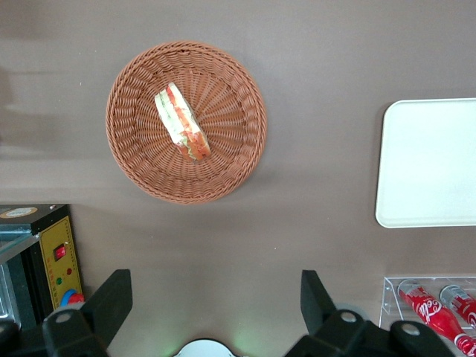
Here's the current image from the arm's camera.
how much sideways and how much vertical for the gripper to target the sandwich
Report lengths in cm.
8.0 centimetres to the left, then 9.6 centimetres up
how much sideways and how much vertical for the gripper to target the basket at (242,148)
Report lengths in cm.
1.9 centimetres to the right, then 5.1 centimetres up
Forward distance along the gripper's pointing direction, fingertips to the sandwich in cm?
32.9 centimetres
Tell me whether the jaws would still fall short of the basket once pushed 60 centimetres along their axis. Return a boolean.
False
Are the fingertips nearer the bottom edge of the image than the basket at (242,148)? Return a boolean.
True
